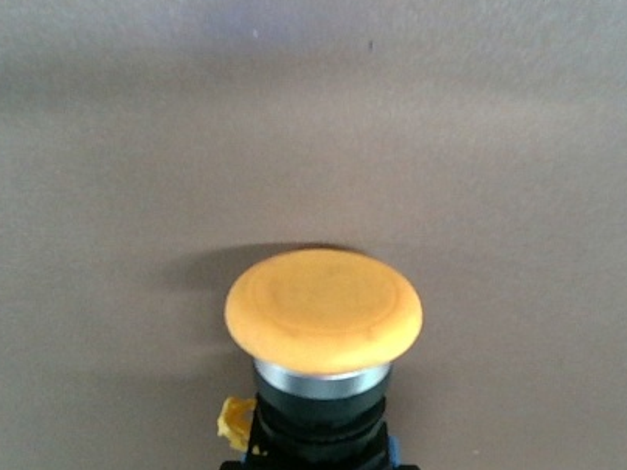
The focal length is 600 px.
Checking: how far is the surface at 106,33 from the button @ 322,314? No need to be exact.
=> 66 millimeters
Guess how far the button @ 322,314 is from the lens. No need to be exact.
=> 113 millimeters
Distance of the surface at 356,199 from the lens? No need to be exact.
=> 132 millimeters
